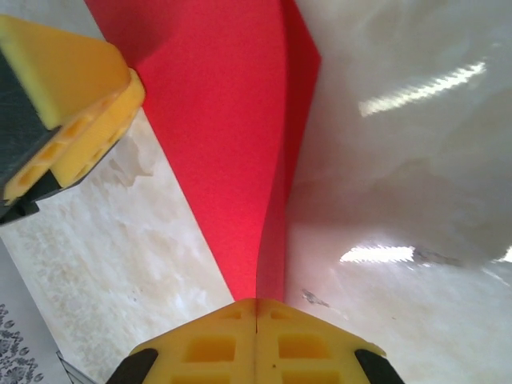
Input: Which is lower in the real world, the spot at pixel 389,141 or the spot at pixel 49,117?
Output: spot at pixel 389,141
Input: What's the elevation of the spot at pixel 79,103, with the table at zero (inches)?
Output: 1.9
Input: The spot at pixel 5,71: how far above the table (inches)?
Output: 2.5
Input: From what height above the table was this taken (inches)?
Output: 3.6
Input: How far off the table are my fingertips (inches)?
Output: 1.5
